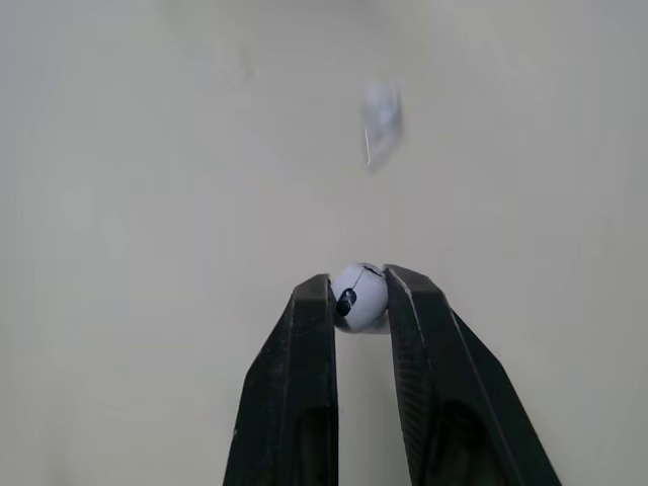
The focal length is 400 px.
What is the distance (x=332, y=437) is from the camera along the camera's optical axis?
6.2cm

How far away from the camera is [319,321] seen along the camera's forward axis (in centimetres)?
7.3

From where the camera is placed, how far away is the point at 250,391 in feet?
0.211

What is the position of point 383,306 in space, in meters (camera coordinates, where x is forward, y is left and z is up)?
(0.092, -0.014, -0.015)

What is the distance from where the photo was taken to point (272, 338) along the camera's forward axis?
73 mm

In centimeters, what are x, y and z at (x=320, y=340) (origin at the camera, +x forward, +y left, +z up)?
(7.0, 0.1, -1.7)

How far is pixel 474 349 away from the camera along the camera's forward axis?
68 millimetres

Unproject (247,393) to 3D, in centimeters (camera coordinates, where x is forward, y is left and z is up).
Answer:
(6.4, 1.3, -2.5)

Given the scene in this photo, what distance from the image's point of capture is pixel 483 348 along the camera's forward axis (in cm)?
6.8

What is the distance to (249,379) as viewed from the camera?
2.60 inches

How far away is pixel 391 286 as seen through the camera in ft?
0.292

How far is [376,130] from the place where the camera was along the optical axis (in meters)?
0.176
